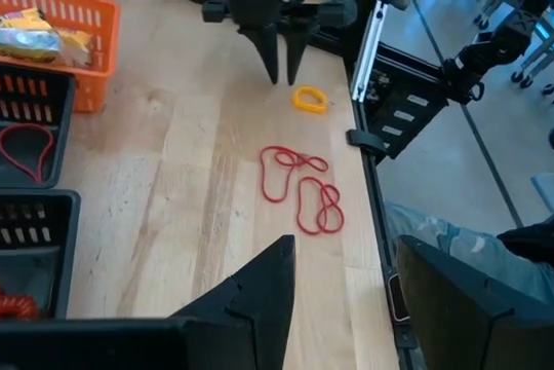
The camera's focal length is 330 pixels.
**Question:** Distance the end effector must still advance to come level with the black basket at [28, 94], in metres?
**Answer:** 0.172 m.

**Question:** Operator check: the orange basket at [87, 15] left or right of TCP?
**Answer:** Left.

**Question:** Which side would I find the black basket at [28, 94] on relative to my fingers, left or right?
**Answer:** Left.

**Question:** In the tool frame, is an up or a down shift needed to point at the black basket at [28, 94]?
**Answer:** Up.

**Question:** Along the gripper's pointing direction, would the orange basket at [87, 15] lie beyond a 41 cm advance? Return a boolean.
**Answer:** False

